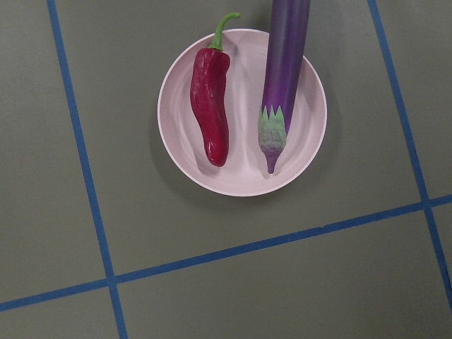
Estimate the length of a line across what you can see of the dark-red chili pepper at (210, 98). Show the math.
Actual span ~ 14.8 cm
Edges: (206, 154), (217, 28)
Span in pixels = sqrt((217 - 206)**2 + (154 - 28)**2) = 126 px
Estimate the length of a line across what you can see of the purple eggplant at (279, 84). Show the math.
Actual span ~ 3.6 cm
Edges: (264, 83), (296, 87)
Span in pixels = sqrt((296 - 264)**2 + (87 - 83)**2) = 32 px
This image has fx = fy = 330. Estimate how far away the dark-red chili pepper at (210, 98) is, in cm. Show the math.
Distance from the camera = focal length * actual span / span in pixels = 330 * 14.8 / 126 = 38.8 cm
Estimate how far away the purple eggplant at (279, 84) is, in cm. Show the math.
Distance from the camera = focal length * actual span / span in pixels = 330 * 3.6 / 32 = 37.1 cm
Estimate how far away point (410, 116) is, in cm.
41.3
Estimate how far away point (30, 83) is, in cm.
41.6
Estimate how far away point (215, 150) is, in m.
0.38
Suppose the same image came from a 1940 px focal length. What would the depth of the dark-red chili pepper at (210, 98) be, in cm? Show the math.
Distance from the camera = focal length * actual span / span in pixels = 1940 * 14.8 / 126 = 227.9 cm
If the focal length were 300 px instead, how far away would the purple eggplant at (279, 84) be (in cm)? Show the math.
Distance from the camera = focal length * actual span / span in pixels = 300 * 3.6 / 32 = 33.8 cm
